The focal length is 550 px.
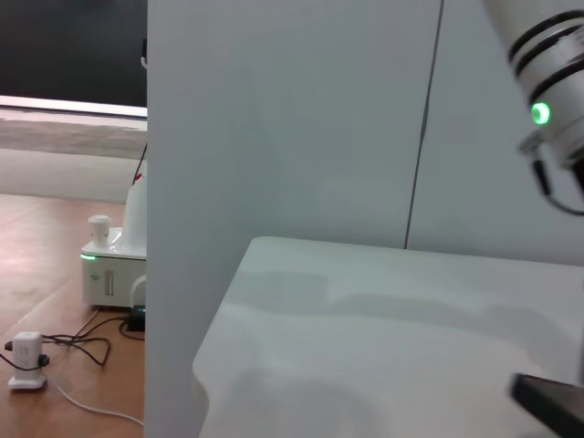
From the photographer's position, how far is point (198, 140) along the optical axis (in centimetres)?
76.7

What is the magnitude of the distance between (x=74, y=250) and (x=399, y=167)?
8.111 feet

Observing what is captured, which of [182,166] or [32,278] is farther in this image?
[32,278]

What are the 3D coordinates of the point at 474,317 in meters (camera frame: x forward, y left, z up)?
(0.583, -0.185, -0.101)

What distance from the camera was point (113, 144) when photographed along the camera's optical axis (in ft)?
16.909

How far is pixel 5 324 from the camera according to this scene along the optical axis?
205.3 cm

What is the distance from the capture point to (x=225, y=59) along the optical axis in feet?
2.401

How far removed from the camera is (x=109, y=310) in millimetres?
2251

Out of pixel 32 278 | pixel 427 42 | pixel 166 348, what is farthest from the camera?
pixel 32 278

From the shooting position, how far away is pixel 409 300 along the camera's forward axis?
23.90 inches

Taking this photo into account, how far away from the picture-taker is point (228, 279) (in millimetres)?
828

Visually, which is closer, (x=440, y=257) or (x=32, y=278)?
(x=440, y=257)

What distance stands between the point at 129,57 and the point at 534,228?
518.5 cm

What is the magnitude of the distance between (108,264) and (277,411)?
1.904 m

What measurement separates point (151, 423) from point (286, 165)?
0.495 meters

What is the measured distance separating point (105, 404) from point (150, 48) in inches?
50.03

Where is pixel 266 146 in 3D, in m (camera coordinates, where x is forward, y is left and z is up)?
(0.762, 0.043, 0.103)

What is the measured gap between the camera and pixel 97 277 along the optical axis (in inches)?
85.74

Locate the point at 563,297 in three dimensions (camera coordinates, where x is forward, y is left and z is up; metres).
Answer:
(0.654, -0.311, -0.089)

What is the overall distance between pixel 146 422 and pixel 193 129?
500 millimetres

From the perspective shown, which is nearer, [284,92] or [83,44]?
[284,92]

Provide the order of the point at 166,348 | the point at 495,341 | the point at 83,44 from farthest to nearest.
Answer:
the point at 83,44 > the point at 166,348 > the point at 495,341

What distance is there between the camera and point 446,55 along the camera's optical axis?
717 millimetres
